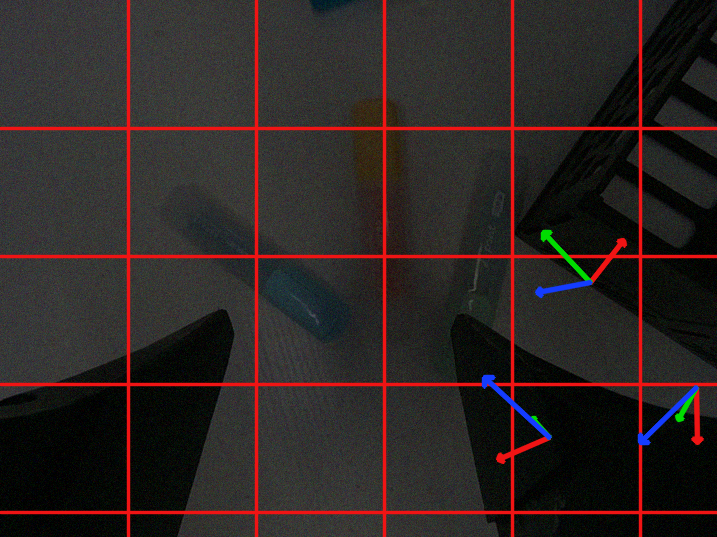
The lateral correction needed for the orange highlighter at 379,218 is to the right.
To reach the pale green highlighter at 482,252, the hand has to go right.
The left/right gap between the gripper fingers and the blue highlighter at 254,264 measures 0.048m to the left.
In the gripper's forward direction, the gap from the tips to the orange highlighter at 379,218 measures 0.080m.
